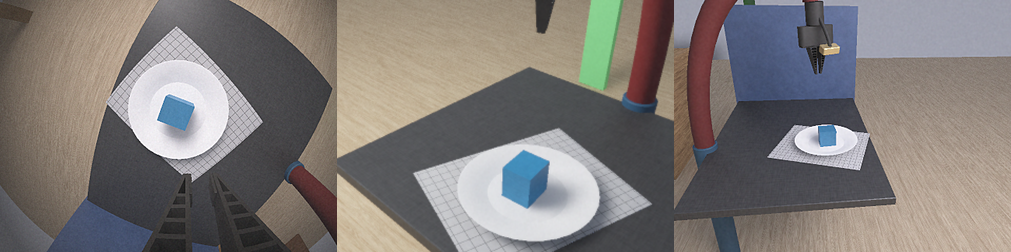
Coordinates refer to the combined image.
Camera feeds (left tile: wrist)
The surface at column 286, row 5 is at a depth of 27 in.
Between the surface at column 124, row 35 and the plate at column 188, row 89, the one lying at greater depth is the surface at column 124, row 35.
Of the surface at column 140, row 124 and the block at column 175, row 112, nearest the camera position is the block at column 175, row 112.
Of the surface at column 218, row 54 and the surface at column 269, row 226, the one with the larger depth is the surface at column 269, row 226.
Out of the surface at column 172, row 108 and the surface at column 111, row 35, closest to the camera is the surface at column 172, row 108.
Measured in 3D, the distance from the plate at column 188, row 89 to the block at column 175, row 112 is 3 in.
